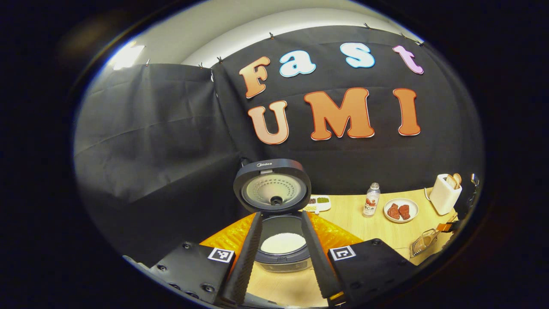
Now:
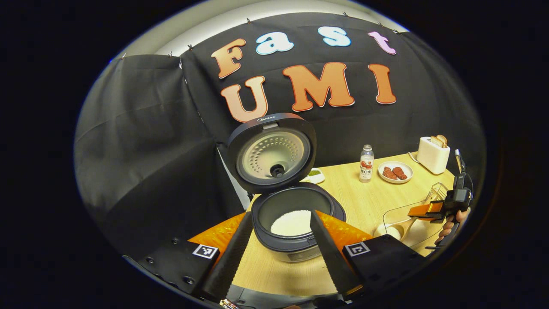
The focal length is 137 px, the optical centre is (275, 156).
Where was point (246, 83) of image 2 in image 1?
[270, 106]
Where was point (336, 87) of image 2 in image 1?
[356, 116]
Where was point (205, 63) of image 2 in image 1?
[234, 79]
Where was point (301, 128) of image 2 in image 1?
[295, 174]
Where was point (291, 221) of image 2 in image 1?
[278, 242]
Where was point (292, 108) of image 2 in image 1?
[311, 136]
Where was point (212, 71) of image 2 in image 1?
[240, 89]
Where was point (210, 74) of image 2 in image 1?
[239, 91]
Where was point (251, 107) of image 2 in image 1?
[274, 130]
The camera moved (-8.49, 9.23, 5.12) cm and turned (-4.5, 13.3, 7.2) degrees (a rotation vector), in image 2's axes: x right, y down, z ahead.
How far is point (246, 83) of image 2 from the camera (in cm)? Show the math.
Same point in image 1: (270, 106)
Lens distortion: too large to triangulate
Depth by eye ≈ 71.6 cm
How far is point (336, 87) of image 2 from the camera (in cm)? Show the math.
Same point in image 1: (356, 116)
Lens distortion: too large to triangulate
Depth by eye ≈ 57.8 cm
